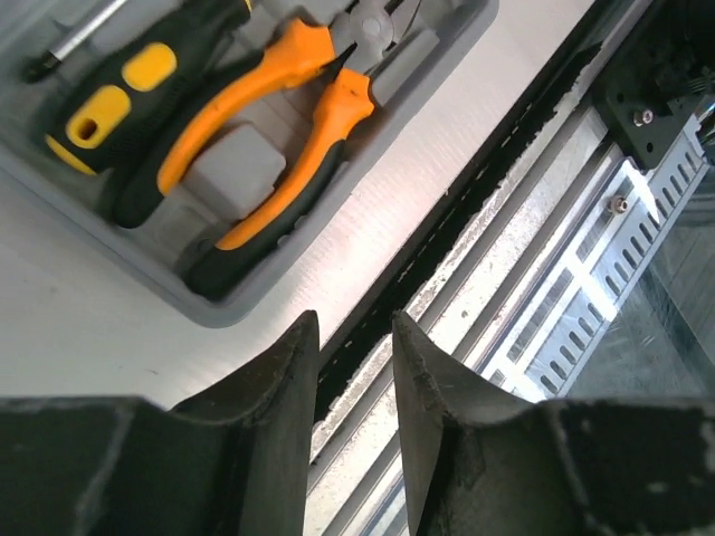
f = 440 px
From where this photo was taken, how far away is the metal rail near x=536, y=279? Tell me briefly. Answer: The metal rail near x=536, y=279 sits about 25.3 cm away.
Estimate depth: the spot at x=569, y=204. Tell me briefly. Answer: About 25.9 cm.
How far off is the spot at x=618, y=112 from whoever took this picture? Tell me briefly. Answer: Around 25.6 cm.
